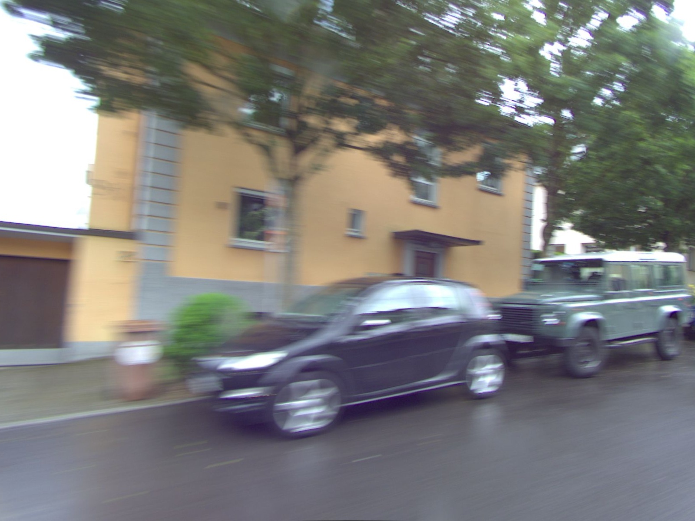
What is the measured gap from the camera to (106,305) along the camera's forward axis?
8.57 meters

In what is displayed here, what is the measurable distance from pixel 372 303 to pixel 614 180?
9.09 metres

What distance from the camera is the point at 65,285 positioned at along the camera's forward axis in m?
9.18

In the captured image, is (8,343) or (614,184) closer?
(8,343)

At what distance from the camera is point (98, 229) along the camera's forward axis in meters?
8.47

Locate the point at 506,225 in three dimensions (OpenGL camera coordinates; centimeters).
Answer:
(566, 121, -1513)

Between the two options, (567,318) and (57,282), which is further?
(57,282)

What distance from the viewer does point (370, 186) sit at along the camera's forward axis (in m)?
12.0

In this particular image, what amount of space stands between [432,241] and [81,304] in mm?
8797

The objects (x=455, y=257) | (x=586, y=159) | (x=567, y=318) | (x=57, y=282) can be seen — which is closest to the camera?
(x=567, y=318)

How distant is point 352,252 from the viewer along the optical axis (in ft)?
38.3

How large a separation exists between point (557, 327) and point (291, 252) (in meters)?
4.30

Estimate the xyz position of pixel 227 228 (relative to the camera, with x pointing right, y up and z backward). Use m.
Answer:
(-2.74, 0.70, -9.85)

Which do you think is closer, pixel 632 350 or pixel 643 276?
pixel 643 276

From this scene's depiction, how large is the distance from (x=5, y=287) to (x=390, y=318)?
8.04m

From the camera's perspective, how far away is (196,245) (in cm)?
952

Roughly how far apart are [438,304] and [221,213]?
598 centimetres

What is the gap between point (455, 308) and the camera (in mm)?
5457

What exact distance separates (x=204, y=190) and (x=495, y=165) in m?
6.47

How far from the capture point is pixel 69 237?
882cm

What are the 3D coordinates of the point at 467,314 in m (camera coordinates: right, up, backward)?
(1.45, -0.63, -5.14)

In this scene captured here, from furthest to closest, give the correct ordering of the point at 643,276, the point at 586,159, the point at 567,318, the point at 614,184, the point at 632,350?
the point at 614,184, the point at 586,159, the point at 632,350, the point at 643,276, the point at 567,318

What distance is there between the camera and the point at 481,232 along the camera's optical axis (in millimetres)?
14448
